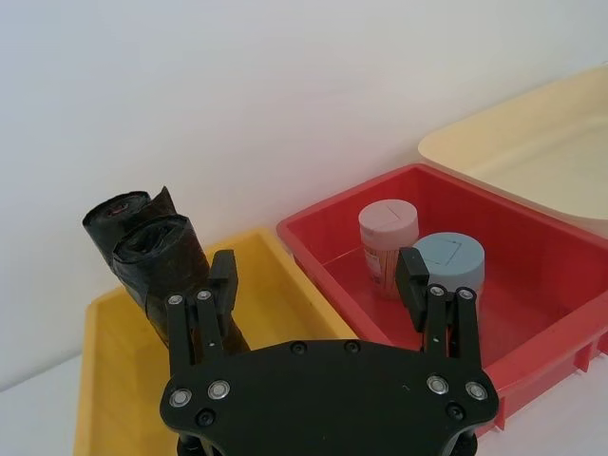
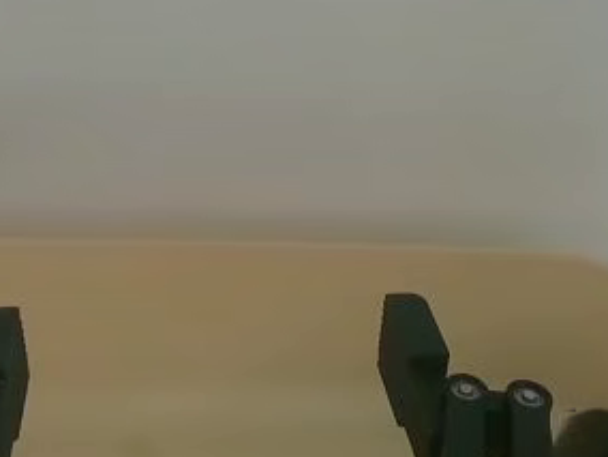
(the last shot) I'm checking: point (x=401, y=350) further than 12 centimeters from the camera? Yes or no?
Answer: Yes.
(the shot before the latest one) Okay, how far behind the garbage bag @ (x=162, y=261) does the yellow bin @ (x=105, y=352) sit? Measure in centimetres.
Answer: 12.4 centimeters.
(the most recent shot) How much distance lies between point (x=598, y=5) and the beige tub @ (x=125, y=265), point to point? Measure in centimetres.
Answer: 20.7 centimeters.
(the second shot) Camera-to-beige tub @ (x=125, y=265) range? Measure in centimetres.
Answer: 32.1 centimeters.
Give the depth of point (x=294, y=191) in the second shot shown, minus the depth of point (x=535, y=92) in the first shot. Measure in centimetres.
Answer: -18.6 centimeters.
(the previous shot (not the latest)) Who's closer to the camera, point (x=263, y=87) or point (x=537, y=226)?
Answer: Point (x=537, y=226).
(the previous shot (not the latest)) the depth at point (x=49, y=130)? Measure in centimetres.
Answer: 30.5 centimeters.
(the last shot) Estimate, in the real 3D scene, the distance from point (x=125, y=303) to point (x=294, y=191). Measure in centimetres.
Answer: 8.6 centimeters.
